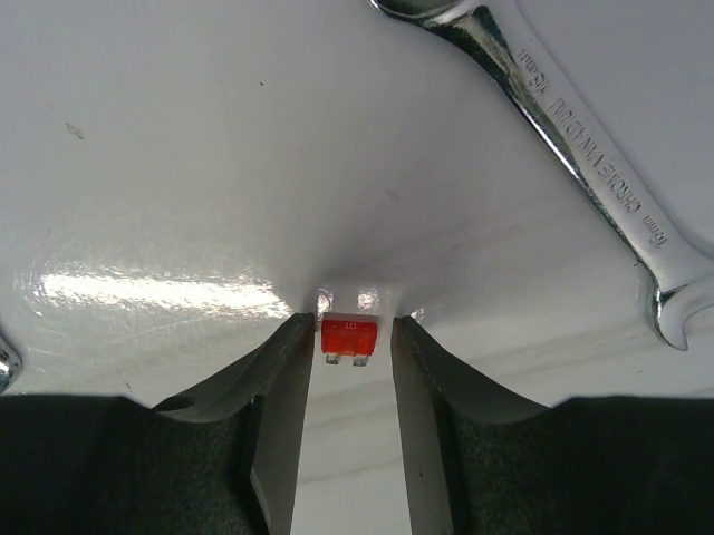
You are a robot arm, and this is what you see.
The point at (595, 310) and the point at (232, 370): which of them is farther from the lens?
The point at (595, 310).
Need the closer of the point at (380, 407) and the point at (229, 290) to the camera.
The point at (229, 290).
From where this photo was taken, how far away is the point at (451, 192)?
12.8 cm.
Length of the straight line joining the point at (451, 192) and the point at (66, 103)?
10.8 cm.
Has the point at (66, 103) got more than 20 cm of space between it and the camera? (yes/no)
No.
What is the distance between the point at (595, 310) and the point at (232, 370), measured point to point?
12.1 cm.
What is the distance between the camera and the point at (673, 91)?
11.5 cm.
